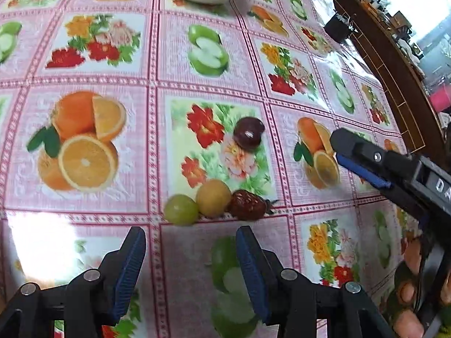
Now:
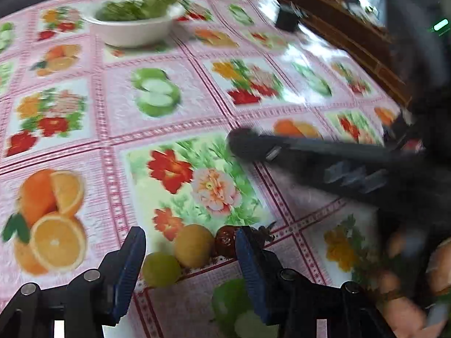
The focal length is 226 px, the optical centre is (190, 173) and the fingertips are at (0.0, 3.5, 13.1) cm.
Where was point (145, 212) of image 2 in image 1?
[177, 157]
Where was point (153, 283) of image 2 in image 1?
[170, 220]
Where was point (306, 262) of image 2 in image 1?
[291, 242]
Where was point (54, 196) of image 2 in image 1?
[93, 118]
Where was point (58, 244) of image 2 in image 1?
[88, 165]
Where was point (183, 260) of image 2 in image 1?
[203, 206]
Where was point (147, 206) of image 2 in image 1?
[179, 152]
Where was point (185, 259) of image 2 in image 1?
[205, 206]
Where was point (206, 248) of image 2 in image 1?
[223, 202]
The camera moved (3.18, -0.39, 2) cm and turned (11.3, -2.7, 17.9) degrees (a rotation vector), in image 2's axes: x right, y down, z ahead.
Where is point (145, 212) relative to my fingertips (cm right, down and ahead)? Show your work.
In image 1: (177, 157)
Lens distortion: small
Without the rotation = (177, 157) rotated by (-11.3, 2.7, -17.9) degrees = (190, 204)
Disparity in x = 190 - 145 = 45 px
Pixels from centre = 190 - 190 = 0 px
Depth = (focal length × move right - pixels from centre × move ahead) / disparity = (226 × 3.18 - 0 × 2) / 45 = (718.68 - 0) / 45 = 718.68 / 45 = 16.0 cm
Right of the camera = (x - centre x) × depth / focal length = (145 - 190) × 16.0 / 226 = -3.2 cm
Down from the camera = (y - centre y) × depth / focal length = (212 - 173) × 16.0 / 226 = 2.8 cm
From the fingertips = (right, down, depth) - fingertips = (-3.2, 2.8, 16.0) - (0.0, 3.5, 13.1) = (-3.2, -0.7, 2.9) cm
If I closed now, would that point be between the fingertips? no
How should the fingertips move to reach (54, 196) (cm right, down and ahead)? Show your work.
In image 1: (93, 118)
Lens distortion: too large to triangulate
Estimated depth ≈ 15.6 cm
Right of the camera ≈ -10.8 cm
Down from the camera ≈ 1.8 cm
From the fingertips = (right, down, depth) - fingertips = (-10.8, 1.8, 15.6) - (0.0, 3.5, 13.1) = (-10.8, -1.7, 2.5) cm
If I closed now, would that point be between the fingertips? no
